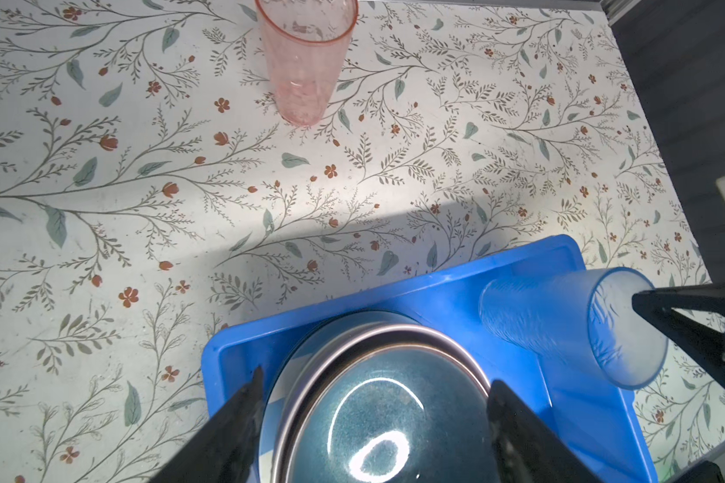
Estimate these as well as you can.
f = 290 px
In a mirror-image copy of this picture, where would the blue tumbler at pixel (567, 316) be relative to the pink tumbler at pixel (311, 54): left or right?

left

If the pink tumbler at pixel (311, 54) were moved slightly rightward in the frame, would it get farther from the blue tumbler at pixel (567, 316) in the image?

no

